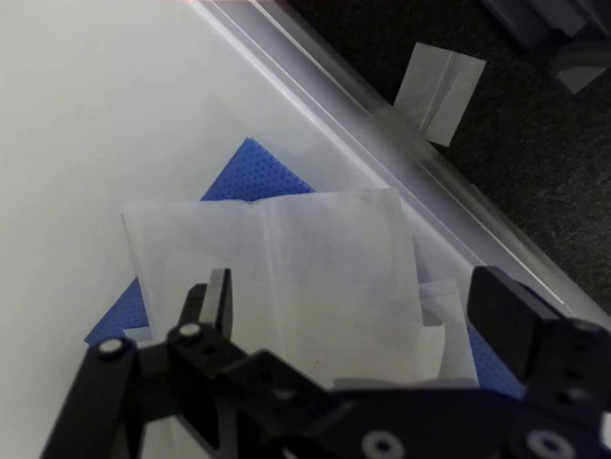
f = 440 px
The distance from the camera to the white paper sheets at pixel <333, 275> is 0.225 m.
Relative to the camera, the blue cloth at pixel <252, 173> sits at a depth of 0.213 m.
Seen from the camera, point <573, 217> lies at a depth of 1.103 m.
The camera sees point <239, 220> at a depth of 0.219 m.
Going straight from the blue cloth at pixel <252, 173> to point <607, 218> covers 1.142 m.
